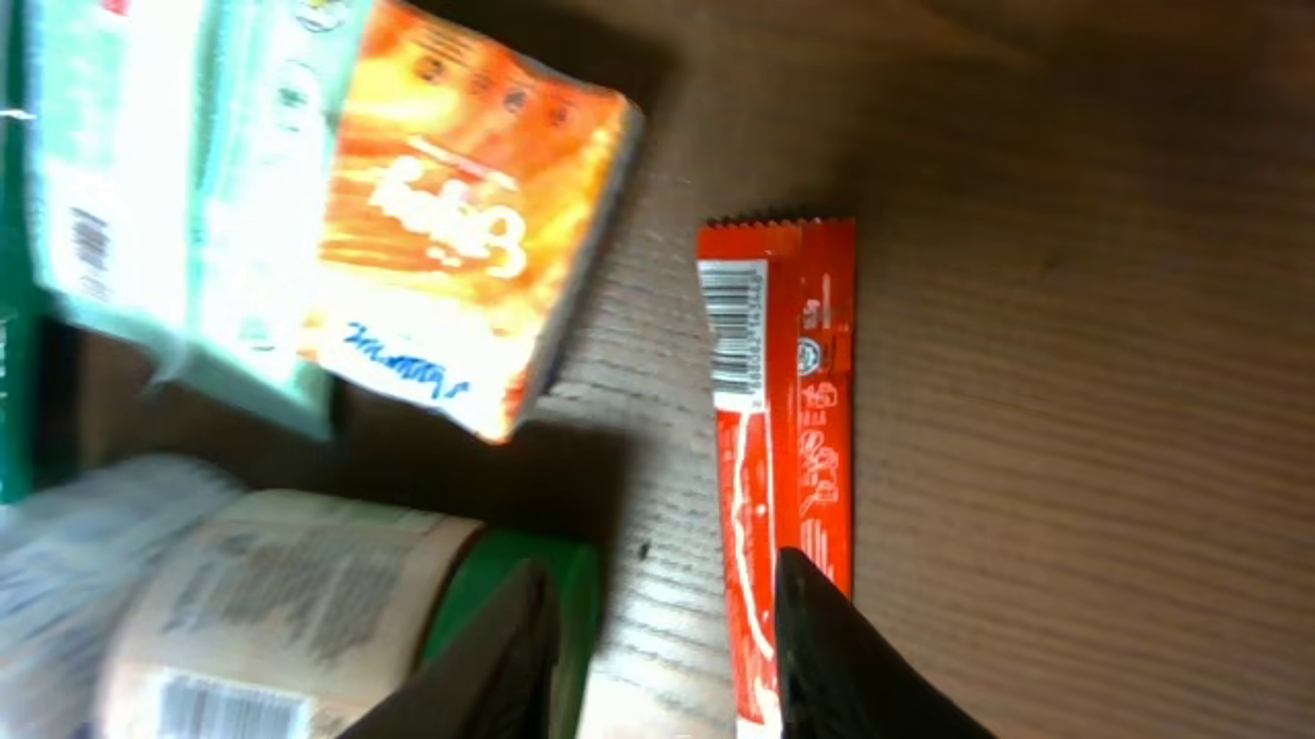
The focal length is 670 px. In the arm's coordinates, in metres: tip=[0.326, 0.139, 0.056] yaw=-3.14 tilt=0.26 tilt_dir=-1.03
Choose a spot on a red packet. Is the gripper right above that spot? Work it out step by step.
Red packet: at (773, 265)
Where the gripper would land: (690, 451)
Error right in the picture ≈ 0.018 m
Error up in the picture ≈ 0.045 m
Picture right, in the arm's axes = (cos(yaw), sin(yaw)) = (cos(-3.14), sin(-3.14)) = (-1.000, -0.002)
Picture up, in the arm's axes = (-sin(yaw), cos(yaw)) = (0.002, -1.000)
Move = error right × picture right + error up × picture up = 0.018 × (-1.000, -0.002) + 0.045 × (0.002, -1.000) = (-0.018, -0.045) m
Goal = tip + move = (0.326, 0.139) + (-0.018, -0.045) = (0.308, 0.094) m
Length of the move = √((-0.018)² + (-0.045)²) = 0.048 m
Lined up (within 0.02 m)? 0.048 ≥ 0.02, so no
